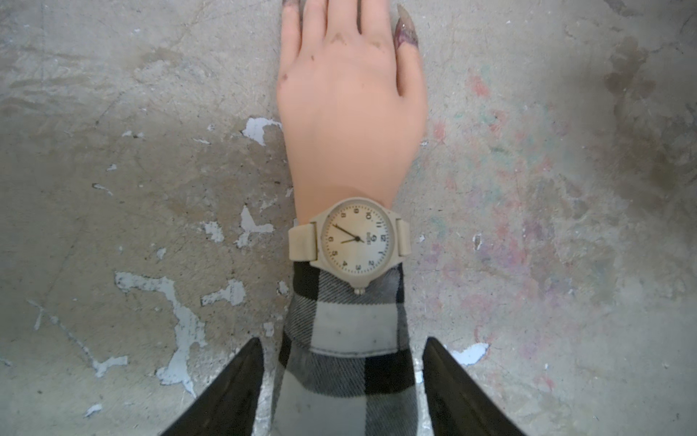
What's the extra depth of the table at 113,188 beyond the strap at 302,241? Use meters.
Close to 0.03 m.
What depth does the camera see the checked sleeve at 339,399 at? Use meters.
0.09 m.
Please report the distance between the lens and the watch at 356,239. Use meters.
0.10 m or so.
What's the straight distance from the watch at 356,239 over to the strap at 302,241? Use meters.
Best guess: 0.02 m.
